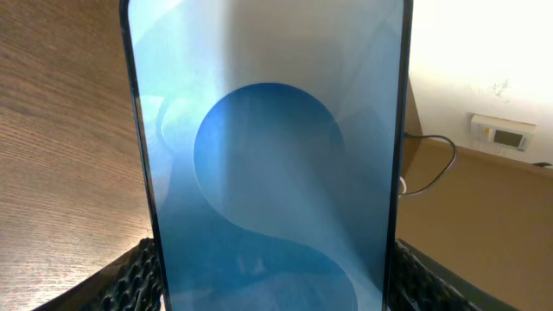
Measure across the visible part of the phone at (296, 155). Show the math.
Actual size ~ 7.6 cm
Edges: (142, 155), (399, 155)
Apparent size = 399 - 142 = 257 px
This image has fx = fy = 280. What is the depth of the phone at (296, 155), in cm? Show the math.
Distance from the camera = focal length * actual size / apparent size = 280 * 7.6 / 257 = 8.3 cm
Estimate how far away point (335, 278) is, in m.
0.09
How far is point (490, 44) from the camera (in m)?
0.47
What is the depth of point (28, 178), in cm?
20.2
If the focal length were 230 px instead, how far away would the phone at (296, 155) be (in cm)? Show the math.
Distance from the camera = focal length * actual size / apparent size = 230 * 7.6 / 257 = 6.8 cm
